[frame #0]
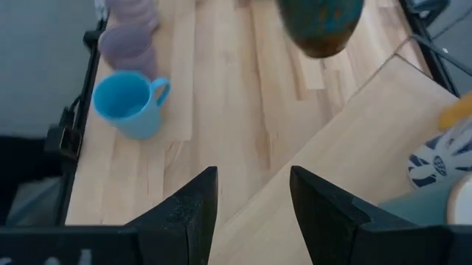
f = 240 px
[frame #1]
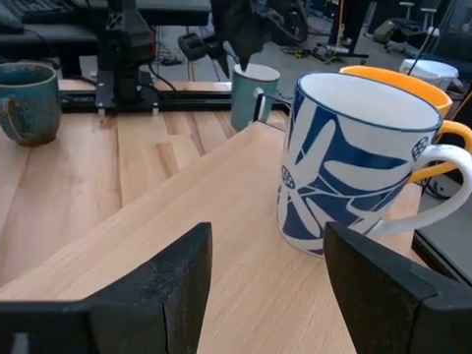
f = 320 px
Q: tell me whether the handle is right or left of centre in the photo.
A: right
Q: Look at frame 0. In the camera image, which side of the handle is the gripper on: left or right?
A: right
